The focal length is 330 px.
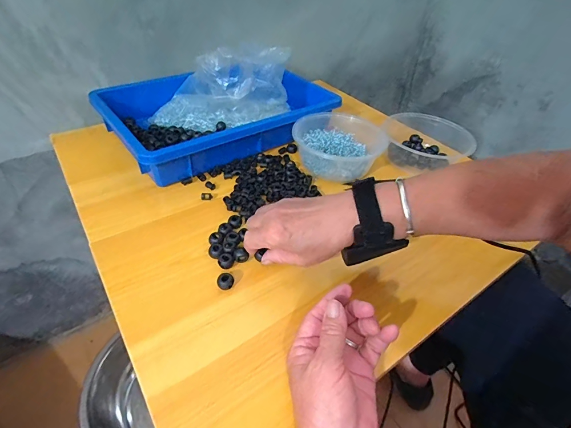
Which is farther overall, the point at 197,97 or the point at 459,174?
the point at 197,97

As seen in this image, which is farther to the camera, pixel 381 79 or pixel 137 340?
pixel 381 79

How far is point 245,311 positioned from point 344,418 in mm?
146

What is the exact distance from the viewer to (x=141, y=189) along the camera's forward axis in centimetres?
46.4

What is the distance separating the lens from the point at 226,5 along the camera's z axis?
59.0 centimetres

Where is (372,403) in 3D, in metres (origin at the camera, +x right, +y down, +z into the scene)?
(0.068, 0.147, 0.257)

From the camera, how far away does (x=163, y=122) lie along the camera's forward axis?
56.9cm

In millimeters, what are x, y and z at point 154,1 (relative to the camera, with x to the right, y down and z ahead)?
(-213, -345, 537)

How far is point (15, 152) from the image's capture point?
545mm

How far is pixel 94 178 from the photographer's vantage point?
47.5 centimetres

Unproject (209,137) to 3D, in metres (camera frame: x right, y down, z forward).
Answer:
(-0.106, -0.107, 0.464)

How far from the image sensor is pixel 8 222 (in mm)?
595

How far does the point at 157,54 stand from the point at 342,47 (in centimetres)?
54.4

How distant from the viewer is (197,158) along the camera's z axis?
1.613ft

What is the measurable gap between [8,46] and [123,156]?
0.212m

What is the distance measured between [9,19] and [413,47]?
3.087 ft

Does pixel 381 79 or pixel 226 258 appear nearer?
pixel 226 258

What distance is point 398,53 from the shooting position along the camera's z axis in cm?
99.3

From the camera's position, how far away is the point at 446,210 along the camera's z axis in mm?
290

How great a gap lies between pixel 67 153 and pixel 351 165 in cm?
43.5

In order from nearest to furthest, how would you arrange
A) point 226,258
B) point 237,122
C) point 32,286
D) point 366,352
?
point 366,352
point 226,258
point 237,122
point 32,286

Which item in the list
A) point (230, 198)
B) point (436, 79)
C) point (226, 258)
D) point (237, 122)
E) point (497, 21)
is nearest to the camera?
point (226, 258)

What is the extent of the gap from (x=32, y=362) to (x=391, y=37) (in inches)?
49.35
